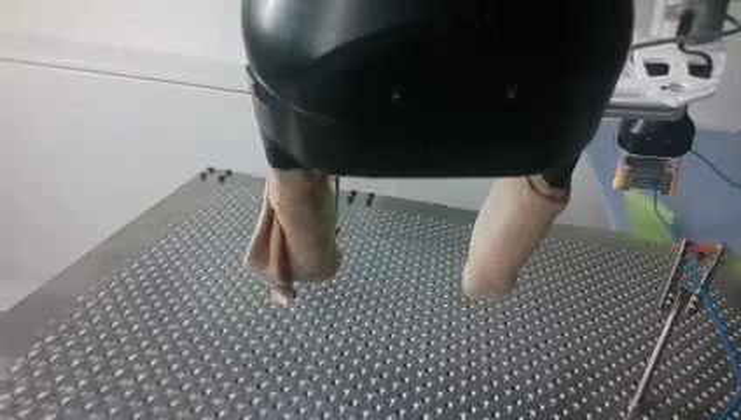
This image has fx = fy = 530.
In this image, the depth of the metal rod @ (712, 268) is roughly 420 millimeters.
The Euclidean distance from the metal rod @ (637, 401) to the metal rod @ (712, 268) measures 141 millimeters.
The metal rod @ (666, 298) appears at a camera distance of 434 millimeters.
